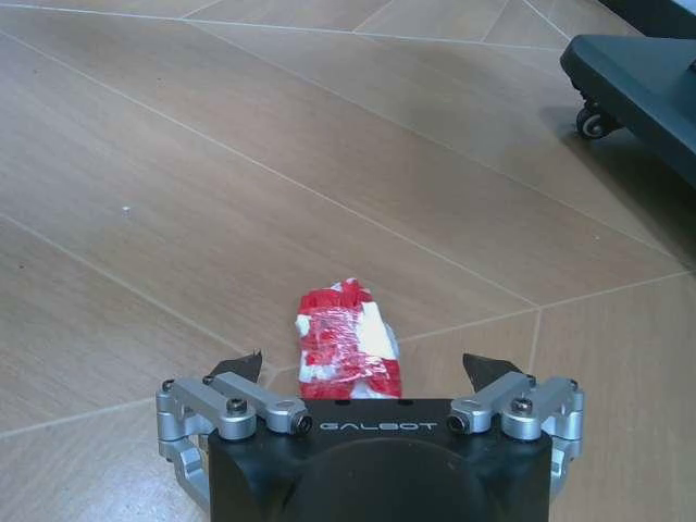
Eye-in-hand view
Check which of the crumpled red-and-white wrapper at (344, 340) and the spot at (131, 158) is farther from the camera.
The spot at (131, 158)
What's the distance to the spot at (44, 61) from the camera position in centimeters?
35.6 cm
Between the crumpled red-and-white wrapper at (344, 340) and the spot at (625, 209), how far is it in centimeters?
35.6 cm
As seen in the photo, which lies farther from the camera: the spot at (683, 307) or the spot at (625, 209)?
The spot at (625, 209)
